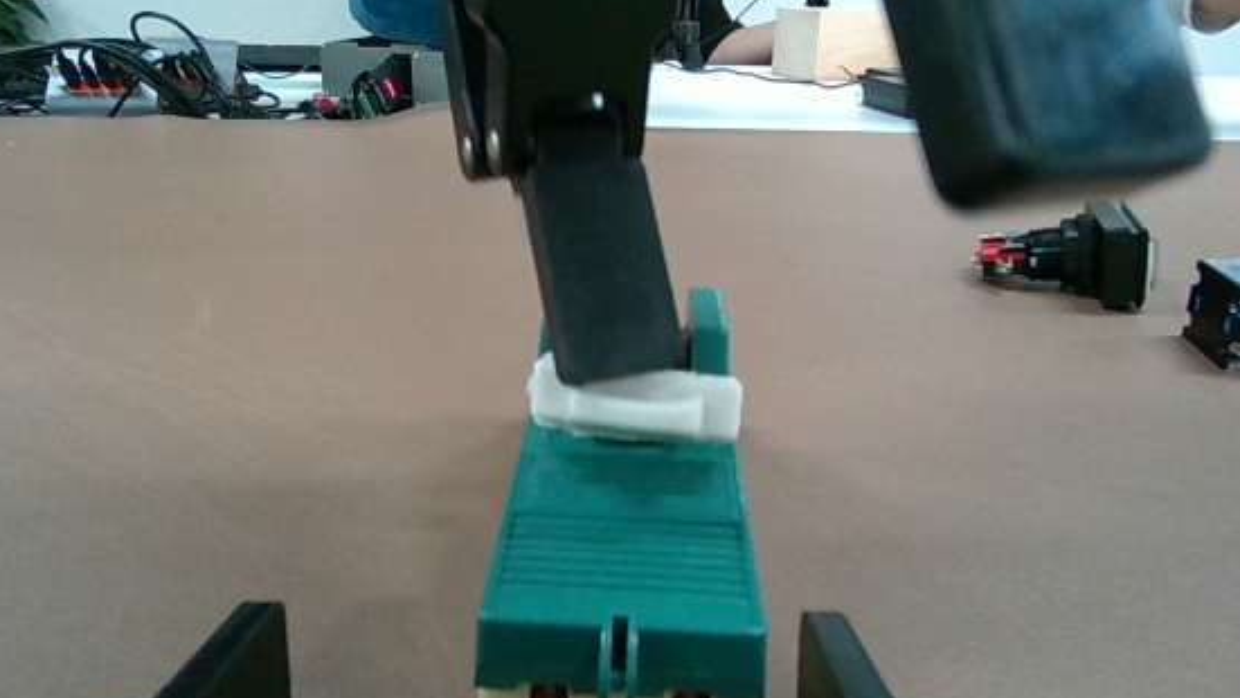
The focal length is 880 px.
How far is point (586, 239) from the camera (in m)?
0.17
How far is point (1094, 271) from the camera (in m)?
0.35
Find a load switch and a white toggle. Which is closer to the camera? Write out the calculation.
Load switch: at (622, 555), depth ≈ 14.1 cm
White toggle: at (631, 404), depth ≈ 16.6 cm
Compare the depths: 14.1 < 16.6
Closer: load switch
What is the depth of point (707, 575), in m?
0.14
